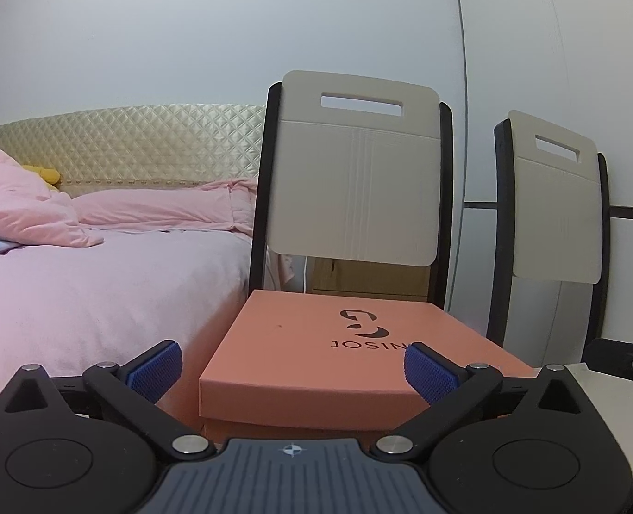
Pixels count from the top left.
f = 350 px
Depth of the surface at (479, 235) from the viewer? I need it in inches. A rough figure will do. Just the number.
51
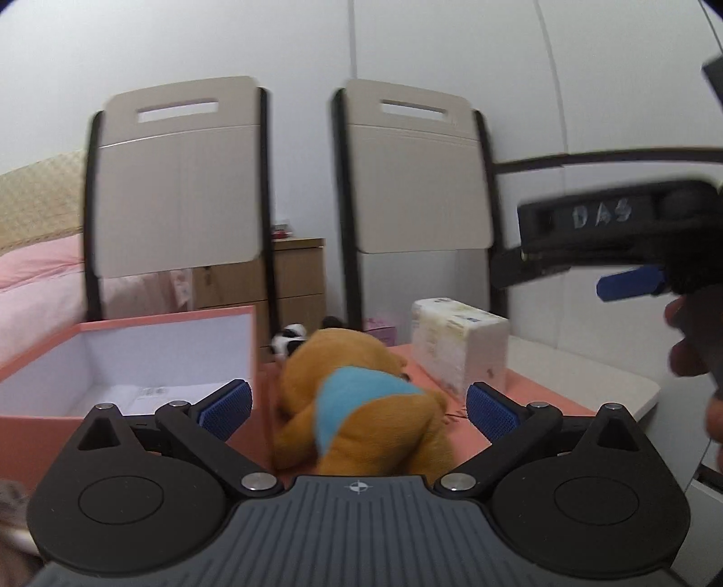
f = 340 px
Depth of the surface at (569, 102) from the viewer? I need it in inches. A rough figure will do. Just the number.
17
